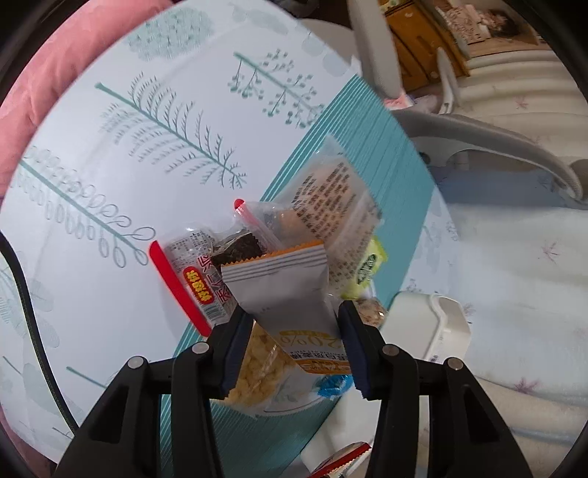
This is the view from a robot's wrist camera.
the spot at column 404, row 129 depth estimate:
34.9 cm.
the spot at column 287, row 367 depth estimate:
17.8 cm.
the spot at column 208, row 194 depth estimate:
15.7 cm.
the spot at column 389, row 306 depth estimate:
28.7 cm.
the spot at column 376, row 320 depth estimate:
22.9 cm.
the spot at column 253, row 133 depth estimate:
16.9 cm.
